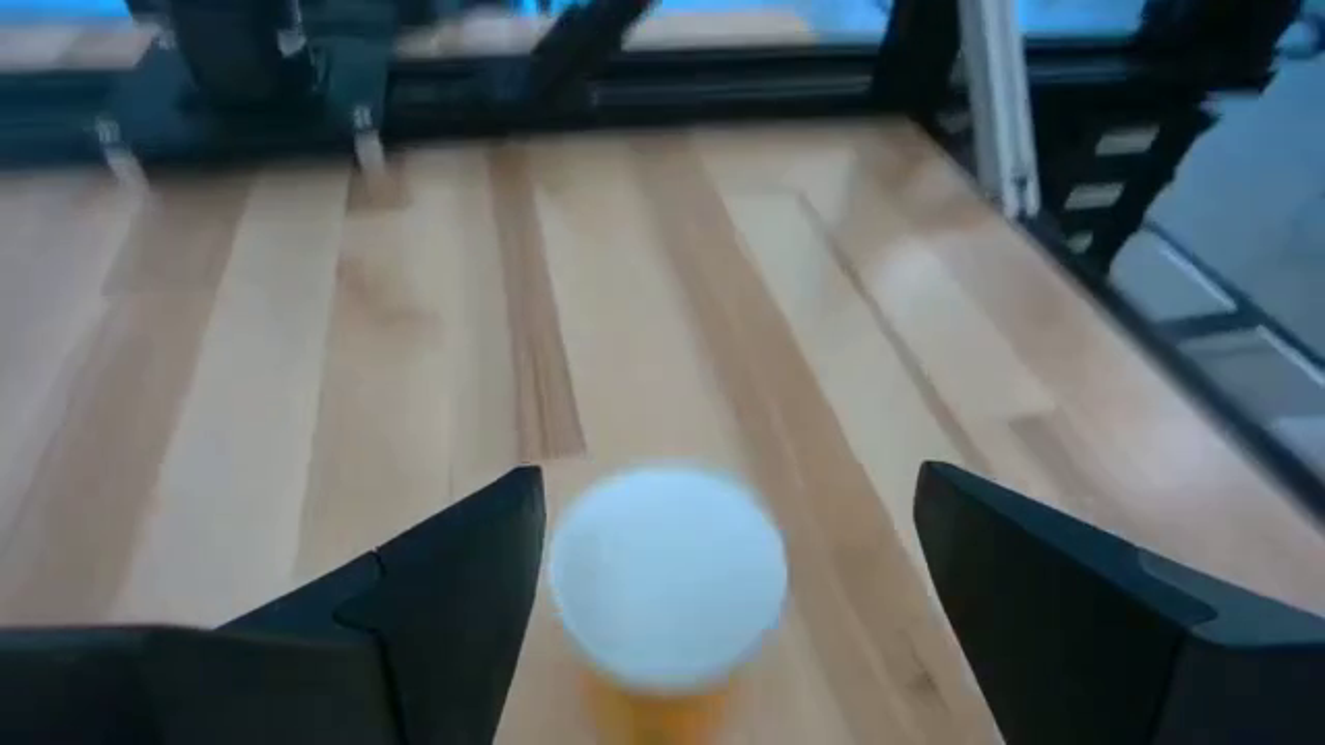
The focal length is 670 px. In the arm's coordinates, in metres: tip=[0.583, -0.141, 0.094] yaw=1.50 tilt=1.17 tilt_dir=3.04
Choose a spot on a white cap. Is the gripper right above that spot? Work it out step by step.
White cap: pixel (669, 559)
Spot straight below the gripper: (717, 566)
Offset right in the picture: about -0.009 m
Offset up in the picture: about 0.001 m
Picture right, in the arm's axes = (cos(yaw), sin(yaw)) = (cos(1.50), sin(1.50)) = (0.071, 0.997)
Picture up, in the arm's axes = (-sin(yaw), cos(yaw)) = (-0.997, 0.071)
Move = offset right * picture right + offset up * picture up = -0.009 * (0.071, 0.997) + 0.001 * (-0.997, 0.071) = (-0.002, -0.009) m
Goal = tip + move = (0.583, -0.141) + (-0.002, -0.009) = (0.581, -0.150) m
Length of the move = sqrt((-0.002)^2 + (-0.009)^2) = 0.009 m
Lined up (within 0.02 m)? 0.009 < 0.02, so yes
